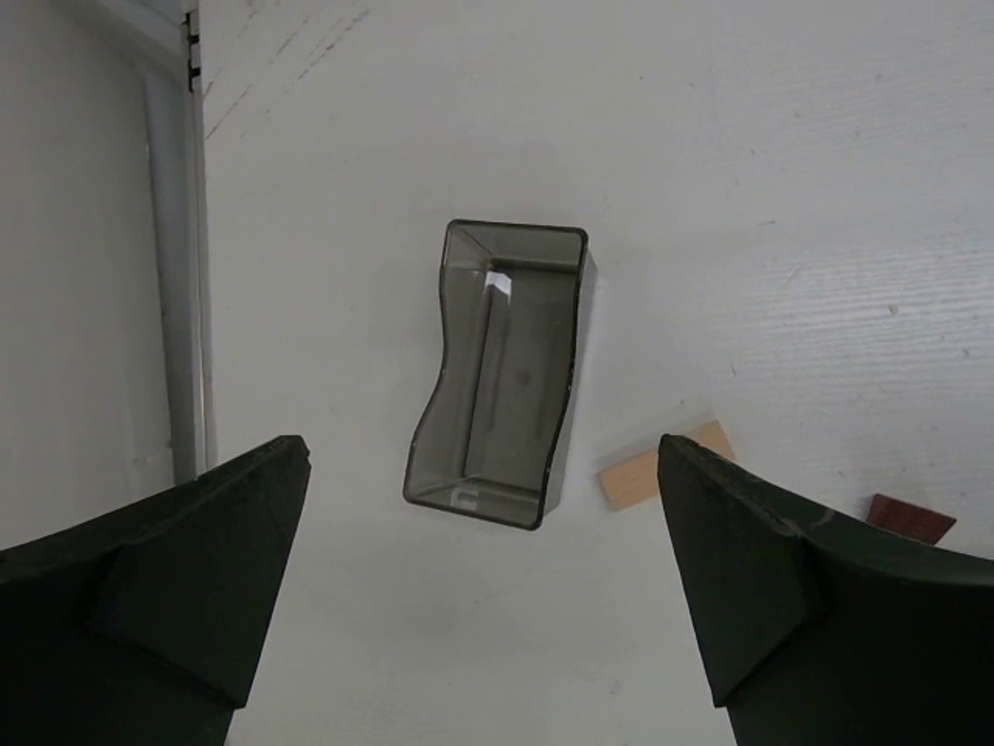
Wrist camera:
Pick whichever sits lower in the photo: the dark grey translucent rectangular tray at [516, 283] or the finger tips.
the finger tips

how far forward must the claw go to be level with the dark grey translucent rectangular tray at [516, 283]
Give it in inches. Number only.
8.4

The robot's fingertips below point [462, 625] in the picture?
no

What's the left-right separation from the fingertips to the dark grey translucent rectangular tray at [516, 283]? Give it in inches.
0.6 to the right

